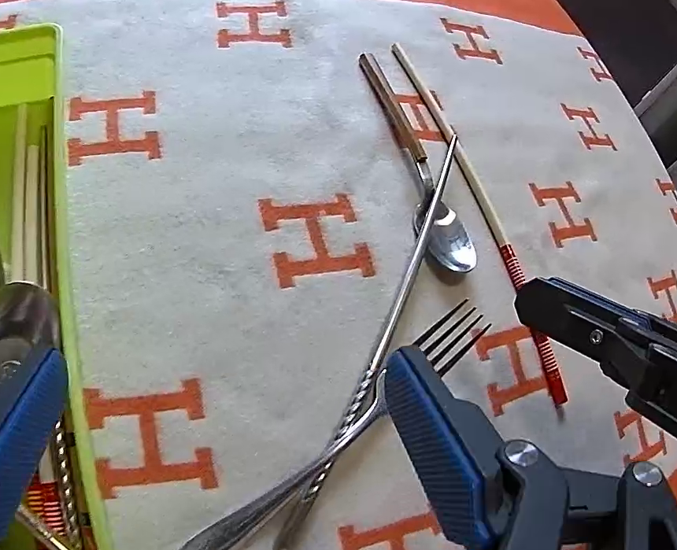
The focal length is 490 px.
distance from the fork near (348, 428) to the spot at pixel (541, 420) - 11 centimeters
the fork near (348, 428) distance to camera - 19 centimeters
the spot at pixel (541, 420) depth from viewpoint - 23 centimeters
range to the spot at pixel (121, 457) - 16 centimeters
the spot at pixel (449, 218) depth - 25 centimeters
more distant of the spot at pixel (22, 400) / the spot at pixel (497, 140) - the spot at pixel (497, 140)
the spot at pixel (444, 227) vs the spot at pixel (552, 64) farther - the spot at pixel (552, 64)
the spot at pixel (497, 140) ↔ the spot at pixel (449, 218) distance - 9 centimeters
